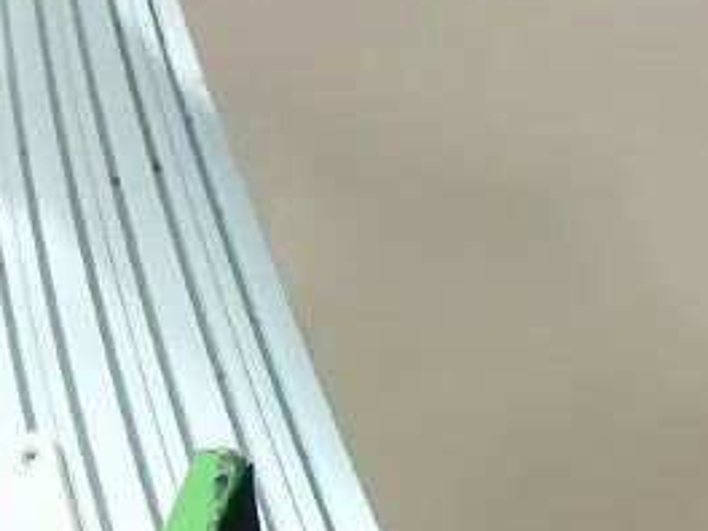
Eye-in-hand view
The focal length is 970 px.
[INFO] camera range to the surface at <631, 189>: 43.7 centimeters
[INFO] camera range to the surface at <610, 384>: 38.7 centimeters
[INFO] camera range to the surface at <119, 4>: 74.8 centimeters
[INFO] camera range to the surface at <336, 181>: 45.4 centimeters
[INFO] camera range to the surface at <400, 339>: 40.7 centimeters
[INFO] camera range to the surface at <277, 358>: 57.1 centimeters
